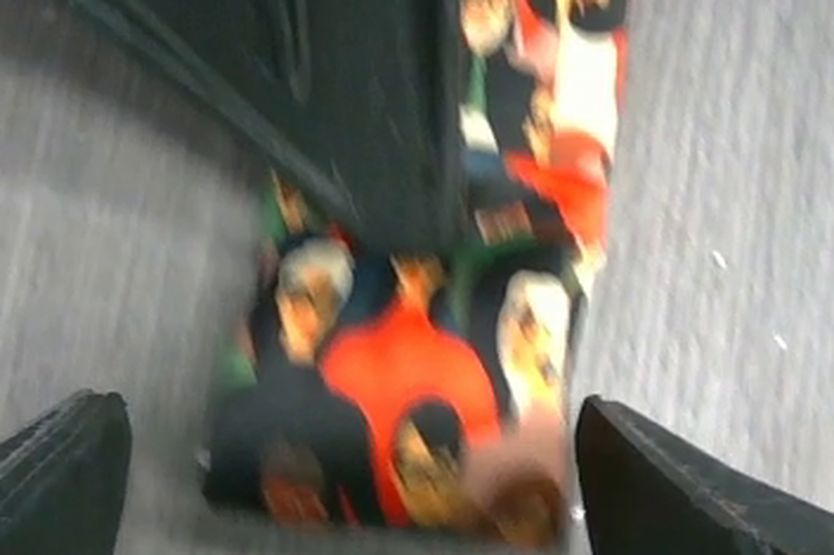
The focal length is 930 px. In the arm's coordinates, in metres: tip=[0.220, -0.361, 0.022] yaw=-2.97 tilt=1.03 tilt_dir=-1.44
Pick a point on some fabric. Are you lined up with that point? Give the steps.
Fabric: at (388, 383)
Going straight down, the gripper lands at: (352, 420)
Offset right in the image ~ 0.005 m
Offset up in the image ~ 0.005 m
Image right, in the arm's axes = (cos(yaw), sin(yaw)) = (cos(-2.97), sin(-2.97)) = (-0.985, -0.171)
Image up, in the arm's axes = (-sin(yaw), cos(yaw)) = (0.171, -0.985)
Move = offset right * image right + offset up * image up = 0.005 * (-0.985, -0.171) + 0.005 * (0.171, -0.985) = (-0.004, -0.006) m
Goal = tip + move = (0.220, -0.361) + (-0.004, -0.006) = (0.216, -0.367) m
Distance to move = sqrt((-0.004)**2 + (-0.006)**2) = 0.007 m
Lined up (within 0.02 m)? 0.007 < 0.02, so yes
